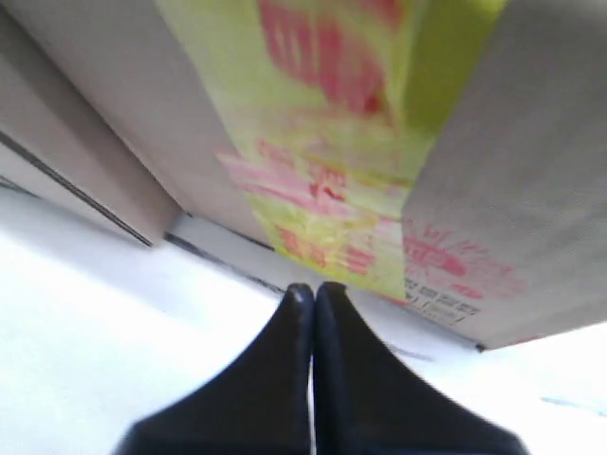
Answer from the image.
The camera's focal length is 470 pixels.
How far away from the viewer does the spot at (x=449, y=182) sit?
Its depth is about 99 mm.
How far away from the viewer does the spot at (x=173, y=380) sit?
Its depth is about 244 mm.
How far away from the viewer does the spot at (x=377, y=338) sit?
Its depth is about 89 mm.
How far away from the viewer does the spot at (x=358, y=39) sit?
Its depth is about 68 mm.
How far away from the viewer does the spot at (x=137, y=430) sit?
Its depth is about 55 mm.
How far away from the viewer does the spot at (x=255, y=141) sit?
Its depth is about 121 mm.
